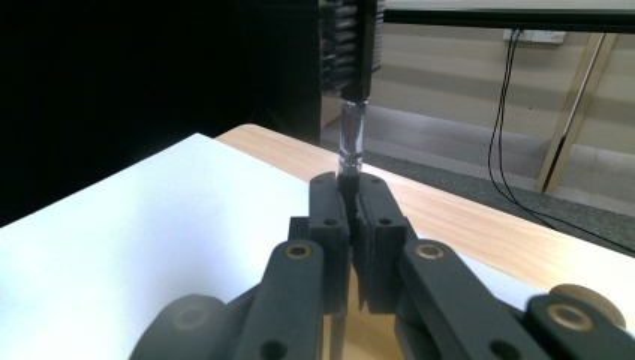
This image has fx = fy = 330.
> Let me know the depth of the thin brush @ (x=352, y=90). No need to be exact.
Close to 8 centimetres.
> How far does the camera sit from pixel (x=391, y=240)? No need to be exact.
About 8 centimetres.
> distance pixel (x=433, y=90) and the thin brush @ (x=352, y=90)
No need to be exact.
They're about 137 centimetres apart.
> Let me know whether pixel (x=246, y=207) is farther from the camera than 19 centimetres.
yes
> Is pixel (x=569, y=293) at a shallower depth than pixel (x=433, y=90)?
yes
